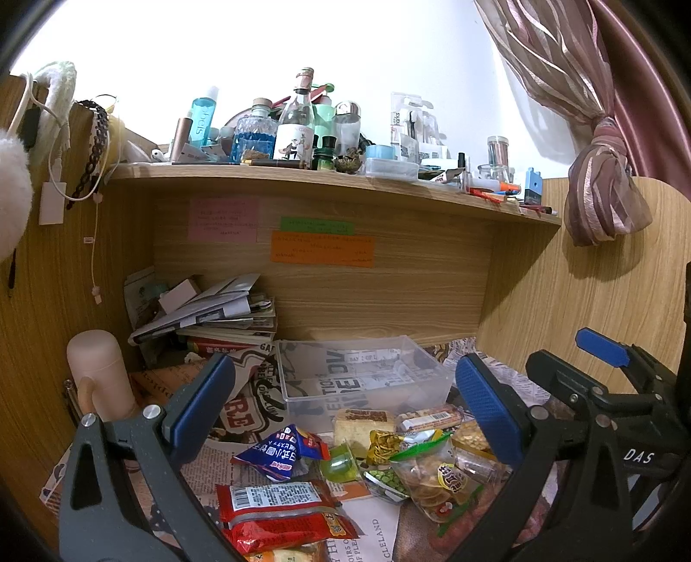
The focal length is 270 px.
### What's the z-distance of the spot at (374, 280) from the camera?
55.7 cm

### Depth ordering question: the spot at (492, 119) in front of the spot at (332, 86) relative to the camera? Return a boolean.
false

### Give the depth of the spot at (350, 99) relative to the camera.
47.6 cm

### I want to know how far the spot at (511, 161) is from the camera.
54.1 cm

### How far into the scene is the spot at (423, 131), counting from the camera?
46.7 cm

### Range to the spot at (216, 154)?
33.0 cm

